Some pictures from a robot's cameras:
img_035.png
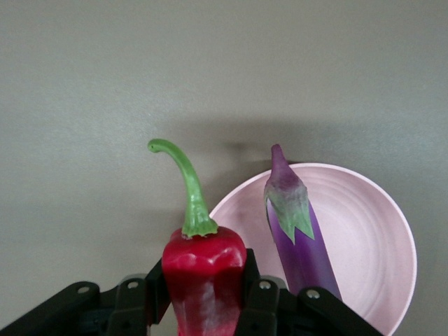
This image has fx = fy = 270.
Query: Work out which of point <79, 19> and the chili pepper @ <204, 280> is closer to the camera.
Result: the chili pepper @ <204, 280>
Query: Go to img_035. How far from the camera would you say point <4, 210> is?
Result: 23.5 cm
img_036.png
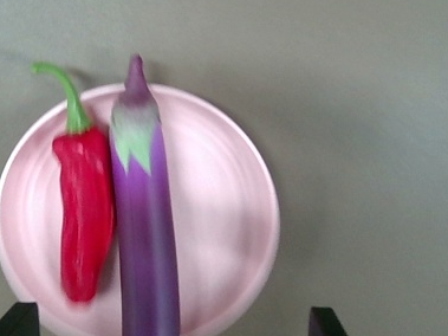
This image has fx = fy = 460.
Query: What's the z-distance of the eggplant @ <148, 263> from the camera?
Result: 30.1 cm
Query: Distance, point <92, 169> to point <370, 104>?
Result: 21.1 cm
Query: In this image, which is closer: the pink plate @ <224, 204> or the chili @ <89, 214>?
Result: the chili
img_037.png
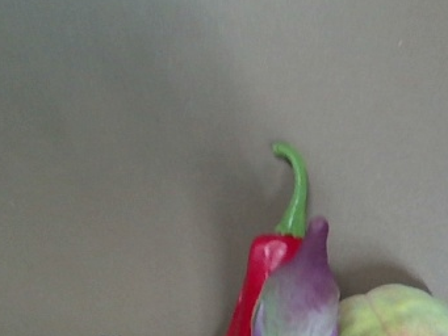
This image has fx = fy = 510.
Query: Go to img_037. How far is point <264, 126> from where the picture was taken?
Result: 27.5 cm
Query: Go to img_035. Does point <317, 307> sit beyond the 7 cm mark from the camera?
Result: yes
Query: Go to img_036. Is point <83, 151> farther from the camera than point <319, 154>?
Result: no
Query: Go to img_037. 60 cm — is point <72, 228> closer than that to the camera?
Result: yes
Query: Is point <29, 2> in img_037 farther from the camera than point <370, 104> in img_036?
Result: no
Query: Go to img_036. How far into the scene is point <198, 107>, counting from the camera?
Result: 31.8 cm
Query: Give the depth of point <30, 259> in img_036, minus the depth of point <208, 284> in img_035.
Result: 20.4 cm
